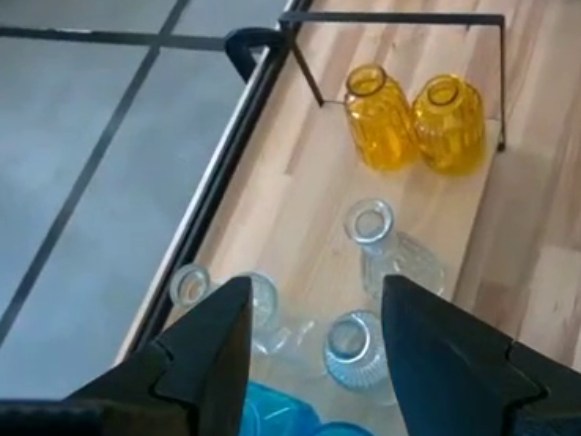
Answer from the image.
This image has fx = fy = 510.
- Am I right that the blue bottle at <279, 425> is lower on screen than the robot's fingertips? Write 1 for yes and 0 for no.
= 1
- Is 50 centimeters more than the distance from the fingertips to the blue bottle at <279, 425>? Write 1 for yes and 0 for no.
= 1
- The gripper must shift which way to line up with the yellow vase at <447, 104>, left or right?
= right
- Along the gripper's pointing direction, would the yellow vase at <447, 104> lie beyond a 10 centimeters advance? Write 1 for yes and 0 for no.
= 1
